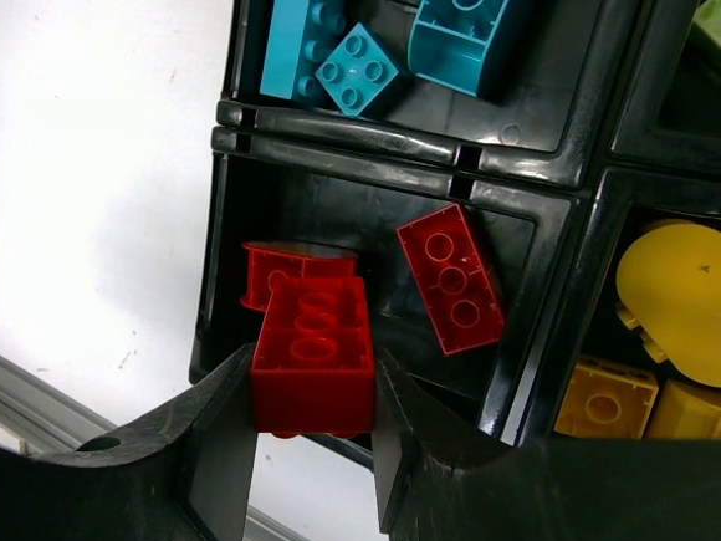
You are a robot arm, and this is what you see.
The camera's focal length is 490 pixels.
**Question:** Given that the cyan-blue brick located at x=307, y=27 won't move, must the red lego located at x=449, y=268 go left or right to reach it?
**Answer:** left

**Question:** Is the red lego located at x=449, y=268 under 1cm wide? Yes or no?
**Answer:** no

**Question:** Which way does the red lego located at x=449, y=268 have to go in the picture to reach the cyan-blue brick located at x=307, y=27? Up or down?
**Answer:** up

